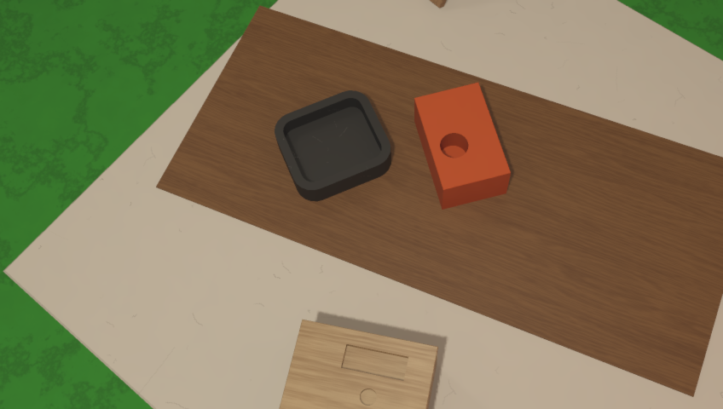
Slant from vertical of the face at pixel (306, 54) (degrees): 90
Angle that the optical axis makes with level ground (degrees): 66
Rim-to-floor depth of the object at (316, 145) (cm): 1.7
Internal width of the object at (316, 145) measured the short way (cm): 7.2
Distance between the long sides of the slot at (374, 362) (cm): 2.0
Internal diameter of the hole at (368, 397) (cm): 1.4
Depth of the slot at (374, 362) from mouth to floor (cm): 0.5
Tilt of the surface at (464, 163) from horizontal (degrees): 0
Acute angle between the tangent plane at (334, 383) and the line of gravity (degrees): 90
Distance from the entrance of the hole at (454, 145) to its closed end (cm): 2.5
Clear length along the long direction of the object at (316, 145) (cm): 8.1
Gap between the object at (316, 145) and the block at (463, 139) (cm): 3.3
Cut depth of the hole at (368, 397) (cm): 0.4
